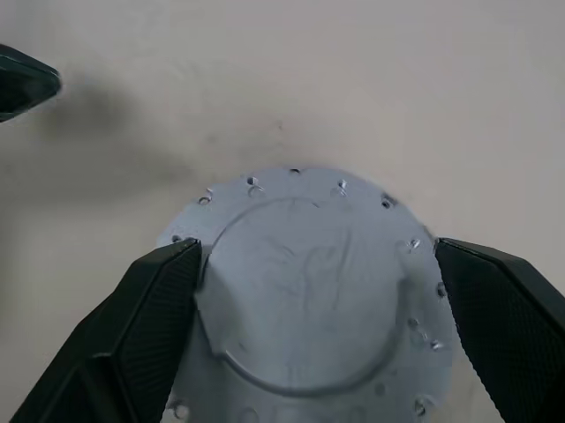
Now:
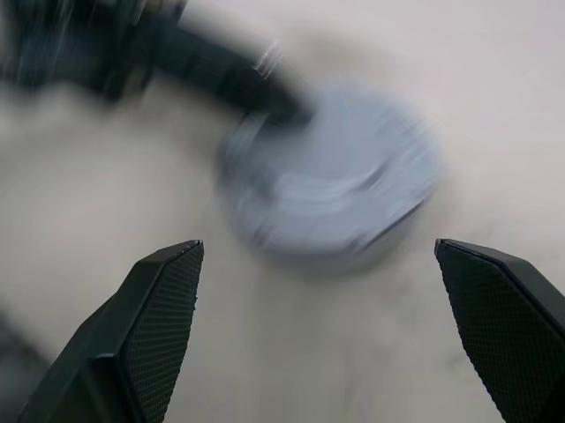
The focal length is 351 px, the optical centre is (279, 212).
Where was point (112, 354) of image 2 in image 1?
on the gripper
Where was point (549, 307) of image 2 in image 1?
on the gripper
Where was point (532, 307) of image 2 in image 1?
on the gripper
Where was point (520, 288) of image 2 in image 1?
on the gripper
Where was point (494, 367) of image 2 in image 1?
on the gripper
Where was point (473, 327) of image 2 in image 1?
on the gripper
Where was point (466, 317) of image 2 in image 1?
on the gripper
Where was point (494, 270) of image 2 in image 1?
on the gripper
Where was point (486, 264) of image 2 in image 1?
on the gripper
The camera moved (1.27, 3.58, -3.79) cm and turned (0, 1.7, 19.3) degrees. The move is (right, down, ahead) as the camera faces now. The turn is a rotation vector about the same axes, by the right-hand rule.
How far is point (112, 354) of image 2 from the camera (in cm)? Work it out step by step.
In image 1: it moves with the camera, so can't triangulate
Estimated depth ≈ 5.5 cm
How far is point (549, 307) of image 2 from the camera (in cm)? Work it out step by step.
In image 1: it moves with the camera, so can't triangulate
Estimated depth ≈ 6.3 cm
